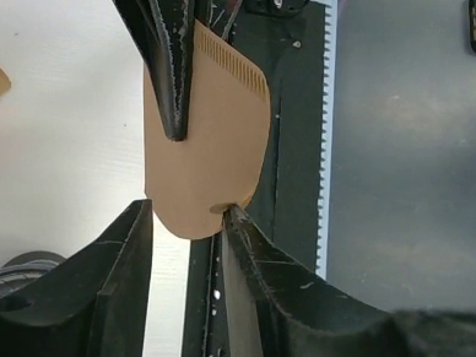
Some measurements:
Input: The tan paper coffee filter at (204, 173): how far in front of the fingers, along the direction the hand points?
Output: roughly 1.9 cm
Input: How much lateral travel brings the tool tip in line with the tan paper coffee filter at (204, 173)?
Output: 0.7 cm right
